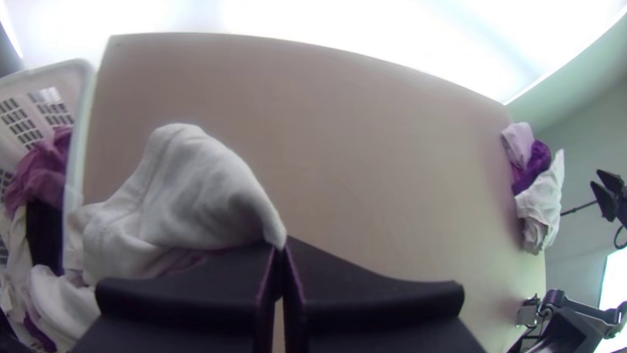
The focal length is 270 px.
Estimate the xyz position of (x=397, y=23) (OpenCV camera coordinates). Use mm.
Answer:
(232, -392, 586)

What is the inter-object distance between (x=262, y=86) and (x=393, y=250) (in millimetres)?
324

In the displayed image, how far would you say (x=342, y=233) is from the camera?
0.363 meters

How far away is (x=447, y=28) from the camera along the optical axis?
60.5 centimetres

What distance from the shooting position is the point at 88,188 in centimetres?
24.2

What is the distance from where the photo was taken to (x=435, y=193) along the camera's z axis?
46.6 cm

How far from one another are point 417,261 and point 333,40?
0.473 m

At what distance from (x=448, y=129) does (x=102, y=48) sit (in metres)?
0.812

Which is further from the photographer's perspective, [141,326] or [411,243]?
[411,243]

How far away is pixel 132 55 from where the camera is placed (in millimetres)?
319

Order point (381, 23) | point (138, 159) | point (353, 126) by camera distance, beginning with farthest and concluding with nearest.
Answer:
point (381, 23), point (353, 126), point (138, 159)

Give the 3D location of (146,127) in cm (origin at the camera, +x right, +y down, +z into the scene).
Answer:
(-21.9, -6.6, 29.8)

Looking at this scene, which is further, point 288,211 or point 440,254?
point 440,254

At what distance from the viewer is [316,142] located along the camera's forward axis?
0.393 m

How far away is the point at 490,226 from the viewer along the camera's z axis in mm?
518

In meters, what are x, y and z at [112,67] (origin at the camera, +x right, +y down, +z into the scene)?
(-0.306, -0.172, 0.298)

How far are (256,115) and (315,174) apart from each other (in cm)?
11.9

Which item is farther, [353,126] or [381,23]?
[381,23]

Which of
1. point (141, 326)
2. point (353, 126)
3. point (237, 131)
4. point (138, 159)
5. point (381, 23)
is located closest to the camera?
point (141, 326)

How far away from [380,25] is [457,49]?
30.8 cm

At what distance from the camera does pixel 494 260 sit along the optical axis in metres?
0.494

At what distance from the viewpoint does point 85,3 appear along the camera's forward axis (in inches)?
12.43

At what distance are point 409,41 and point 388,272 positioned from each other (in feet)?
1.995
